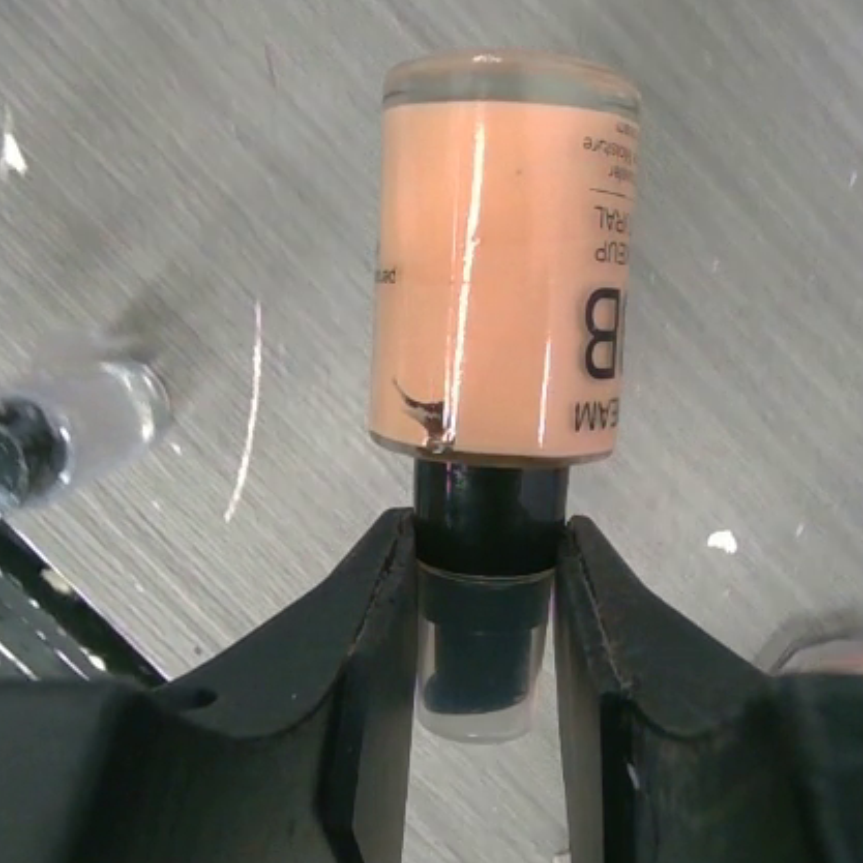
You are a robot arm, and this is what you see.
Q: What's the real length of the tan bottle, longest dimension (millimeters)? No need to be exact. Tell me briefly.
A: 52 mm end to end.
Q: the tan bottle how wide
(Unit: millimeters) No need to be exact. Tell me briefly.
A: About 33 mm across.
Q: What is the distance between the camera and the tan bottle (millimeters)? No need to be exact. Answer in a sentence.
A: That's 112 mm.
